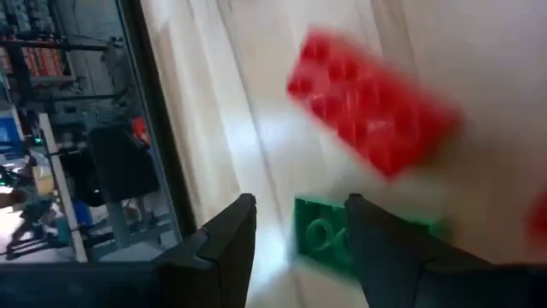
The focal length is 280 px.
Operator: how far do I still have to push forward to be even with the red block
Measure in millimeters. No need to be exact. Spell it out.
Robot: nine millimetres
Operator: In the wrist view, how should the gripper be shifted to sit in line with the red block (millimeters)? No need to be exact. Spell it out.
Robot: twenty-six millimetres to the right / thirty-eight millimetres up
